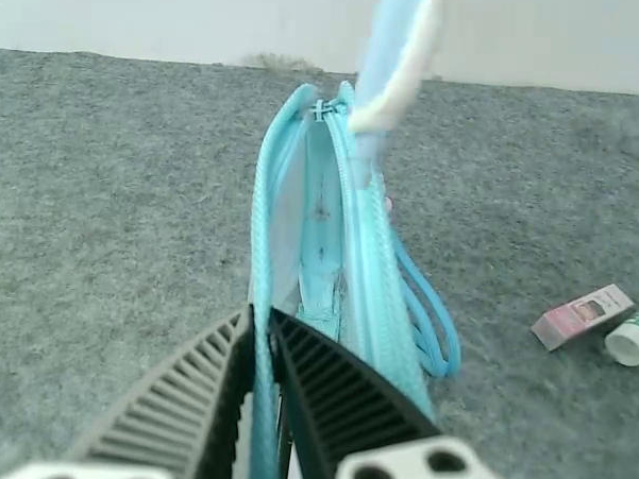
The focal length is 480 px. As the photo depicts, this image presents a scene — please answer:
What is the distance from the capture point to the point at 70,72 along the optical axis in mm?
514

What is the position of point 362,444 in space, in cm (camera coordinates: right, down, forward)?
(0.7, 3.5, 8.0)

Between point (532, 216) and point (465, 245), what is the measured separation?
0.080m

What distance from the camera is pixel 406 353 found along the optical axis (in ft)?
0.405

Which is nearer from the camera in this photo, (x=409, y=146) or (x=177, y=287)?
(x=177, y=287)

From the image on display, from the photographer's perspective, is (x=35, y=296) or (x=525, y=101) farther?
(x=525, y=101)

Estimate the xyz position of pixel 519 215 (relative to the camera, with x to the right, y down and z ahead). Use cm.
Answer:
(17.9, -2.2, 43.6)

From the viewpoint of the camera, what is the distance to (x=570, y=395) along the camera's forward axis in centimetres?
32.3

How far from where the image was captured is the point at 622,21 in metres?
0.559

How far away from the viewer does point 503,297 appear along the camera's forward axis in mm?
371

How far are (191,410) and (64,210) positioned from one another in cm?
35.7

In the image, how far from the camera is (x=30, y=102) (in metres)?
0.474

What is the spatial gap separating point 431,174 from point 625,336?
0.683 feet

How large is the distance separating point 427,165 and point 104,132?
12.21 inches

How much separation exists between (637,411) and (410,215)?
21.5 centimetres

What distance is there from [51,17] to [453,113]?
47.2 centimetres

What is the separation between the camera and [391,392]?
0.304ft

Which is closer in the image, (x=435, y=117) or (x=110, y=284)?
(x=110, y=284)

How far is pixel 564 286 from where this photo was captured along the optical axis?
385 mm

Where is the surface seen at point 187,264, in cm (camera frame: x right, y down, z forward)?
(-10.3, 2.0, 37.2)

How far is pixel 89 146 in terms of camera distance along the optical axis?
440mm
